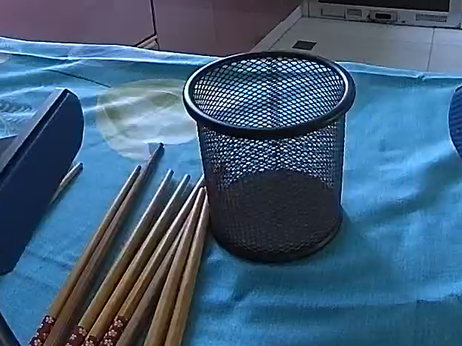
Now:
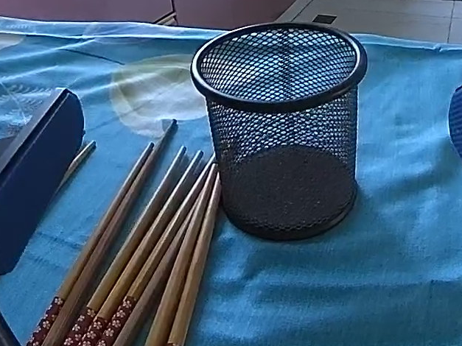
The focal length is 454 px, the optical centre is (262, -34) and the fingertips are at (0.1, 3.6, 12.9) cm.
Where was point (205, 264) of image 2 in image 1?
[195, 285]
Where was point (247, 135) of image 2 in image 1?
[237, 160]
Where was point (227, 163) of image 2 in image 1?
[215, 186]
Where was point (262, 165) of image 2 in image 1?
[251, 189]
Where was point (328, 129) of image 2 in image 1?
[316, 155]
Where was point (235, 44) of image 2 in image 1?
[225, 71]
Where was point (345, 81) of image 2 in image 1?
[334, 109]
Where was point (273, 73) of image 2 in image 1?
[261, 99]
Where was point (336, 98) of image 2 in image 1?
[325, 125]
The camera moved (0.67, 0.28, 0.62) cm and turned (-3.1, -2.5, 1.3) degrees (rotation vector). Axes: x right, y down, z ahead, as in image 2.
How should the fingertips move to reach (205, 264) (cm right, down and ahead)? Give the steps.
Match in image 1: (195, 285)
Lens distortion: too large to triangulate
Depth by eye: about 20.2 cm
Right of the camera: about -3.0 cm
Down from the camera: about 15.9 cm
From the fingertips = (right, down, depth) - fingertips = (-3.0, 15.9, 20.2) - (0.1, 3.6, 12.9) = (-3.1, 12.3, 7.3) cm
Is that point where the fingertips would close? no
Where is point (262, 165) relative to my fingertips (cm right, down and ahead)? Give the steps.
Match in image 1: (251, 189)
Lens distortion: large, but it mostly cancels out here
Without the rotation = (251, 189) rotated by (3.1, 2.5, -1.3) degrees = (276, 159)
Shift in x = 276 - 262 = 14 px
Pixels from centre = 276 - 262 = 14 px
Depth = (focal length * move right - pixels from centre * move ahead) / shift = (454 * 0.67 - 14 * 0.62) / 14 = (304.18 - 8.68) / 14 = 295.5 / 14 = 21.1 cm
Right of the camera: about 0.0 cm
Down from the camera: about 9.9 cm
From the fingertips = (right, down, depth) - fingertips = (0.0, 9.9, 21.1) - (0.1, 3.6, 12.9) = (-0.1, 6.3, 8.2) cm
Is that point where the fingertips would close? no
